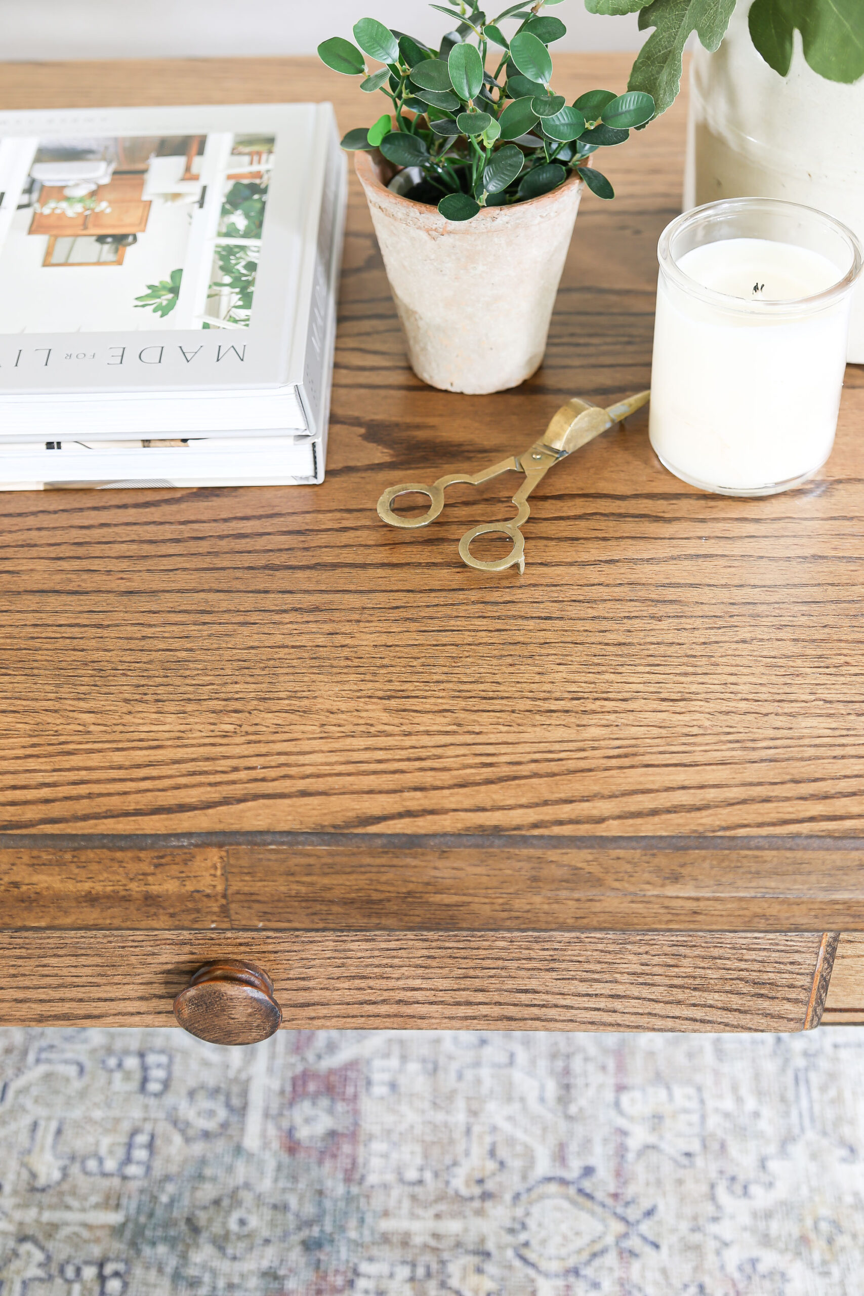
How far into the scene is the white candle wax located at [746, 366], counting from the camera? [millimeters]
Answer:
The white candle wax located at [746, 366] lies at roughly 618 mm from the camera.
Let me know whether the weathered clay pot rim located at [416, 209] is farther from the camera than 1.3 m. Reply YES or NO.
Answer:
NO
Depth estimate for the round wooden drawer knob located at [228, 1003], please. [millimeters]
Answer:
From the viewpoint of this photo, the round wooden drawer knob located at [228, 1003] is 638 mm away.
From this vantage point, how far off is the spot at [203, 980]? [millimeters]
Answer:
Along the camera's viewing axis, the spot at [203, 980] is 635 mm out.
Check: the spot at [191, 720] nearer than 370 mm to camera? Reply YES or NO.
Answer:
NO
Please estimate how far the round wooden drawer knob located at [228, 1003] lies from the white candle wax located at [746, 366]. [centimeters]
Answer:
The estimated distance from the white candle wax located at [746, 366] to the round wooden drawer knob located at [228, 1003] is 33.0 cm.
